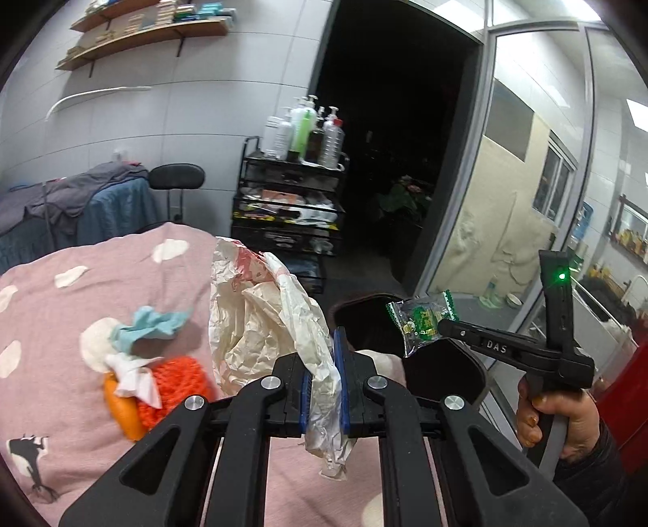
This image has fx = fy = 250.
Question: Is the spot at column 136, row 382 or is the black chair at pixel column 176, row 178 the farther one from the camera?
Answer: black chair at pixel column 176, row 178

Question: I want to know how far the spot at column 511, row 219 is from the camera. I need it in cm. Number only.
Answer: 154.8

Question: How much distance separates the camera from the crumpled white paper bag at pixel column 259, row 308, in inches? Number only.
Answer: 5.0

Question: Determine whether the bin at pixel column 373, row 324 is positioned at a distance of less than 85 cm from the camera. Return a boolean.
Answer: True

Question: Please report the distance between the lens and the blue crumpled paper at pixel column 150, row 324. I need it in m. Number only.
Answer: 0.227

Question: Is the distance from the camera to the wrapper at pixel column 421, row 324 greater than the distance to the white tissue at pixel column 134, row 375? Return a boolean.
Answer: True

